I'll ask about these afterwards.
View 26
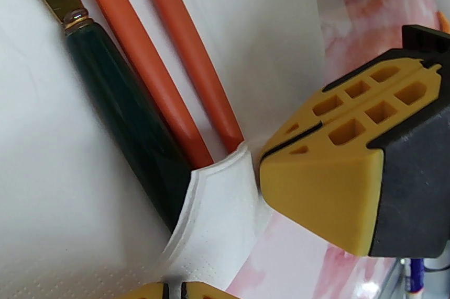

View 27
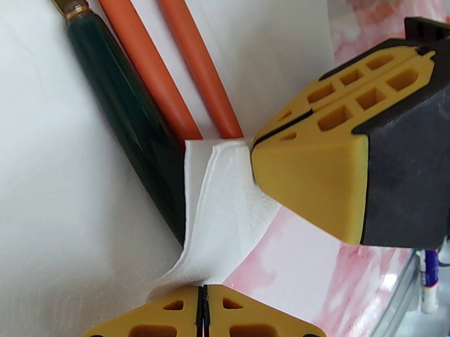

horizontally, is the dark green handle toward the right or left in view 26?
left
